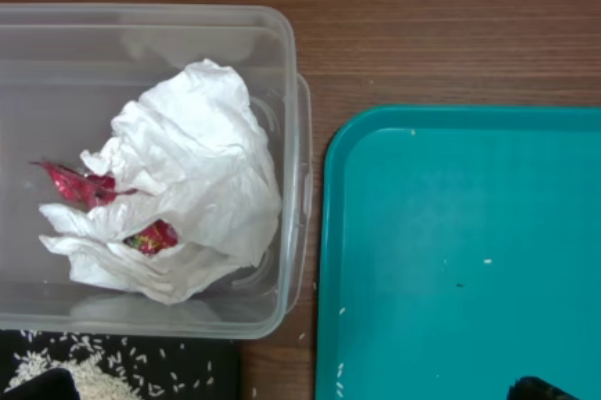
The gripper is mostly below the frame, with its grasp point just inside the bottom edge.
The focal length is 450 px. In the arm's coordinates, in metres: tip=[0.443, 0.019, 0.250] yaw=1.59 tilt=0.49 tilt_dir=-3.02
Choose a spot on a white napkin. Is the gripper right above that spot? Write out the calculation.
White napkin: pixel (184, 152)
Going straight down, the gripper lands at: (310, 290)
Error right in the image ≈ -0.090 m
Error up in the image ≈ 0.100 m
Image right, in the arm's axes = (cos(yaw), sin(yaw)) = (cos(1.59), sin(1.59)) = (-0.019, 1.000)
Image up, in the arm's axes = (-sin(yaw), cos(yaw)) = (-1.000, -0.019)
Move = error right × image right + error up × image up = -0.090 × (-0.019, 1.000) + 0.100 × (-1.000, -0.019) = (-0.098, -0.092) m
Goal = tip + move = (0.443, 0.019) + (-0.098, -0.092) = (0.345, -0.073) m
Length of the move = √((-0.098)² + (-0.092)²) = 0.134 m
Lined up (within 0.02 m)? 0.134 ≥ 0.02, so no
